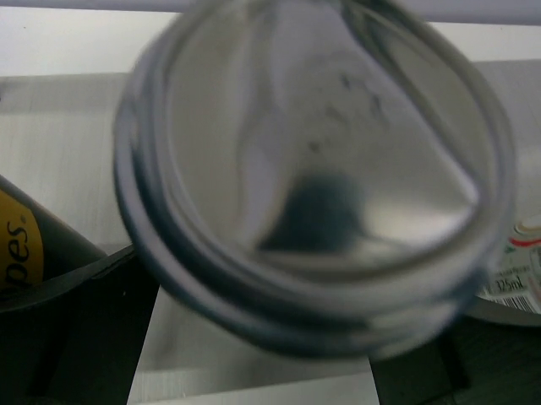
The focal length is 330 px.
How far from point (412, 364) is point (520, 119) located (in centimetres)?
22.5

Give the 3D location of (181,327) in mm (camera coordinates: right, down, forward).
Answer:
(-44, 61, 163)

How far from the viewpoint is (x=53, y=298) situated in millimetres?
77

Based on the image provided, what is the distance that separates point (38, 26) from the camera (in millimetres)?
312

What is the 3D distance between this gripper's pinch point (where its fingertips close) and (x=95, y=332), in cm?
7.4

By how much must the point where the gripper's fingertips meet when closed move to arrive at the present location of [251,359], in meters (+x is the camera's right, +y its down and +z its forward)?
(-0.003, 0.058, 0.011)

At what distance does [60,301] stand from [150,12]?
0.339 metres

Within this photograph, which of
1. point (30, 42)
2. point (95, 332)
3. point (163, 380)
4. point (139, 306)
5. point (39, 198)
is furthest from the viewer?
point (30, 42)

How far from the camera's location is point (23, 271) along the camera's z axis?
8.9cm

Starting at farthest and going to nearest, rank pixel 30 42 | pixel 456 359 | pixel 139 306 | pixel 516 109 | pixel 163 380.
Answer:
pixel 30 42 → pixel 516 109 → pixel 163 380 → pixel 139 306 → pixel 456 359

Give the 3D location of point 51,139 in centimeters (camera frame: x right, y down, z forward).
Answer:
(-13.0, -3.9, 19.6)

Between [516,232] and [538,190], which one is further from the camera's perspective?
[538,190]

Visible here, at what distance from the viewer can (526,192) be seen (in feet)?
0.677

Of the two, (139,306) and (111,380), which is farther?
(139,306)

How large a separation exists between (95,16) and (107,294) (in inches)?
13.08

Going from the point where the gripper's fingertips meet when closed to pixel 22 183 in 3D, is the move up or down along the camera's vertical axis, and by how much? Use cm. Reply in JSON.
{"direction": "up", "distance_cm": 3.0}

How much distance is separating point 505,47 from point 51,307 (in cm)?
43.8

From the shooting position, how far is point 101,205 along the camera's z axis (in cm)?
18.3

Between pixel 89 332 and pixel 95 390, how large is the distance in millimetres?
18

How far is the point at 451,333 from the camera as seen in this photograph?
0.219 feet

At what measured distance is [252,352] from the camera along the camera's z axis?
0.161 metres

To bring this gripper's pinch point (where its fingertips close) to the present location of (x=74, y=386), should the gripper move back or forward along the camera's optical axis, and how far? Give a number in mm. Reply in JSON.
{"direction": "back", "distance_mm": 67}

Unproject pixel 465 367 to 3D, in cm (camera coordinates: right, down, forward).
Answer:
(3.7, 3.1, 6.2)

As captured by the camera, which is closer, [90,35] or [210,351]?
[210,351]

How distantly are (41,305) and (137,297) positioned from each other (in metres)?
0.049

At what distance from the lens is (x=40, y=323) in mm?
69

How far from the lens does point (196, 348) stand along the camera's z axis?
0.160 meters
